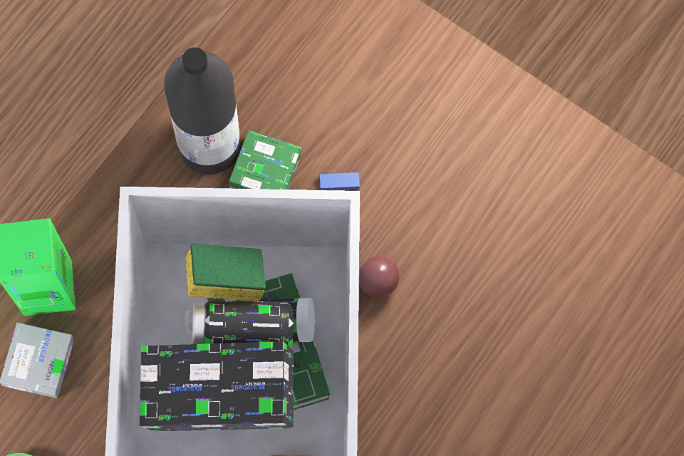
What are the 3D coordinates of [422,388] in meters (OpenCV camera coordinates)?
(0.108, 0.217, 2.159)

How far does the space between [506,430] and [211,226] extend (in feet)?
1.576

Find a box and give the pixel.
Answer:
(216, 386)

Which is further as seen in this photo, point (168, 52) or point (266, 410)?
point (168, 52)

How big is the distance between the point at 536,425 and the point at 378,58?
570 millimetres

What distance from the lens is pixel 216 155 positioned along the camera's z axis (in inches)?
85.53

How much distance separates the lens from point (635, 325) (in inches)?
86.23

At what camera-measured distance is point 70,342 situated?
2144 mm

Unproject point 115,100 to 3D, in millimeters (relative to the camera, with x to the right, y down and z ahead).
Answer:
(-434, -244, 3056)

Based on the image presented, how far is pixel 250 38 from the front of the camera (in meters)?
2.302

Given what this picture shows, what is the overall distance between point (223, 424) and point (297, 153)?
18.35 inches

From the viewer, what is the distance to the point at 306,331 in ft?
6.808

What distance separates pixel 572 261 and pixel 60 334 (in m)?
0.706

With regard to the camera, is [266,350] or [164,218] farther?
[164,218]

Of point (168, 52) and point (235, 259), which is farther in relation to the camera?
point (168, 52)

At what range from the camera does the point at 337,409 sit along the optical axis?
2.145m

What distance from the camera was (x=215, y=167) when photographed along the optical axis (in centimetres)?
221.7

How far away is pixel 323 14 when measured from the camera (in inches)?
91.13
